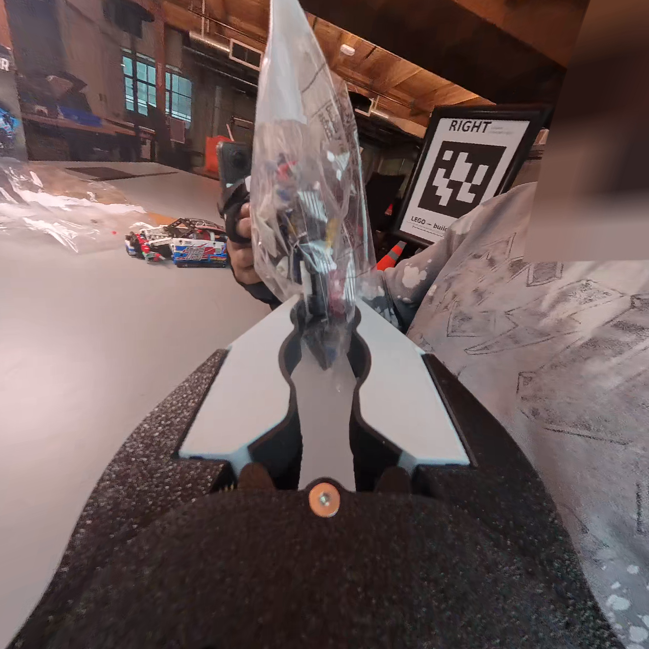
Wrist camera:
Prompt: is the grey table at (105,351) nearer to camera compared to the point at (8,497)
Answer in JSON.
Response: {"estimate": false}

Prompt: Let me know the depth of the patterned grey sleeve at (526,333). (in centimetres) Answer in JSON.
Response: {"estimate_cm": 22.1}

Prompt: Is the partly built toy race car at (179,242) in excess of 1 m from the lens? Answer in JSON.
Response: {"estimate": false}

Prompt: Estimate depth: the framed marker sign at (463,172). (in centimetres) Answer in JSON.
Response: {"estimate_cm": 62.2}

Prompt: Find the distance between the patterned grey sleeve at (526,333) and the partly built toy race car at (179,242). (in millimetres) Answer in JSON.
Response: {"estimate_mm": 547}

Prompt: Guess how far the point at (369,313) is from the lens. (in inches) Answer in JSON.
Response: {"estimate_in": 4.6}

